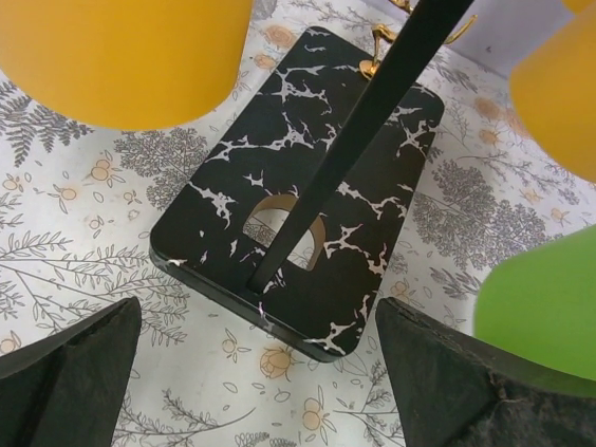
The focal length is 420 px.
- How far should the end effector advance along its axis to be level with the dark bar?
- 20 mm.
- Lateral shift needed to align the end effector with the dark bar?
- 40 mm to the right.
